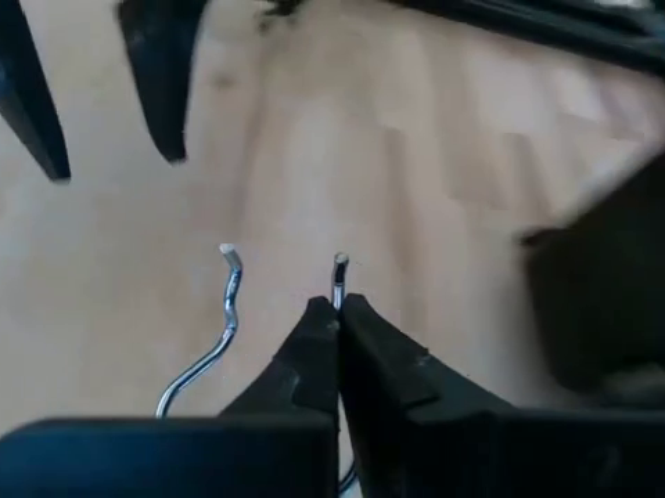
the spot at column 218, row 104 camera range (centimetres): 28.5
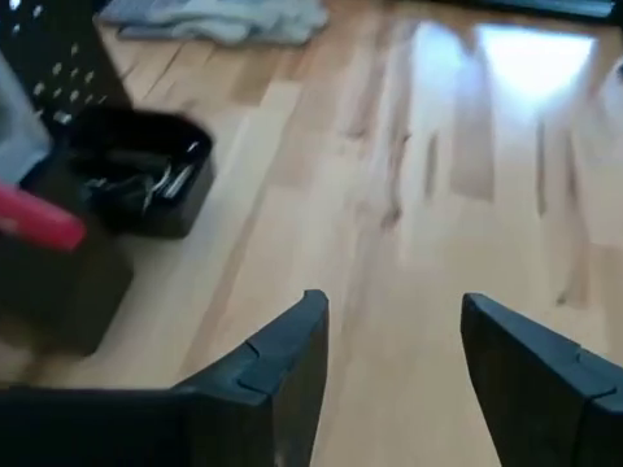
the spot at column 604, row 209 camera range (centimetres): 39.4
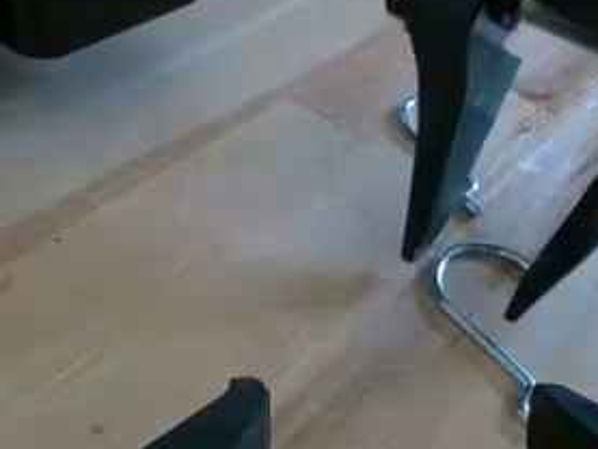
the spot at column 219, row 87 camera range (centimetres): 30.0
